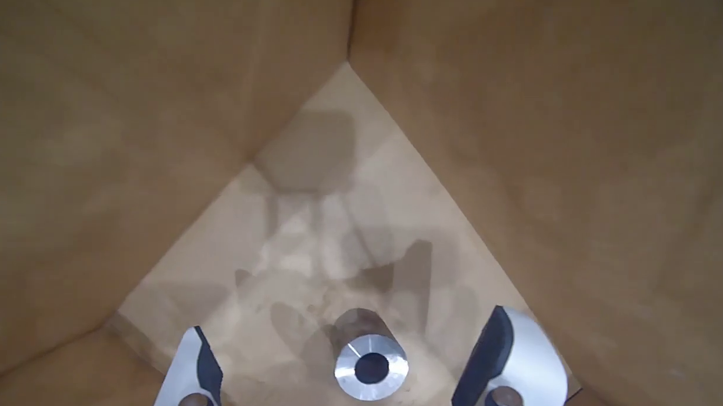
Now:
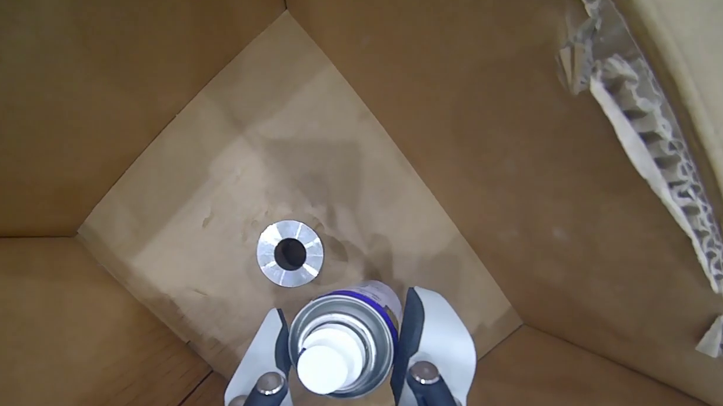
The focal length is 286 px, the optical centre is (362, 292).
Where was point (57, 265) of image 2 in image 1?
[98, 379]
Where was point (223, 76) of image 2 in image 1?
[275, 145]
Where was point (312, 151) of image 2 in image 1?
[377, 229]
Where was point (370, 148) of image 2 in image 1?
[441, 224]
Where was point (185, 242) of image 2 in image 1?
[234, 330]
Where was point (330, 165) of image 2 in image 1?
[396, 244]
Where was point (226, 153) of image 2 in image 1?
[280, 233]
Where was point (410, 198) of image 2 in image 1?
[480, 276]
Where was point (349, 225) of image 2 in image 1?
[413, 306]
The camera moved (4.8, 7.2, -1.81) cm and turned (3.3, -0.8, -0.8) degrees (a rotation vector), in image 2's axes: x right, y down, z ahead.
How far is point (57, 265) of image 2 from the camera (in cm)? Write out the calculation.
Match in image 1: (98, 379)
Lens distortion: too large to triangulate
Estimated depth ≈ 16.7 cm
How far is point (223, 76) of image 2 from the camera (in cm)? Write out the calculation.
Match in image 1: (275, 145)
Lens distortion: too large to triangulate
Estimated depth ≈ 18.5 cm
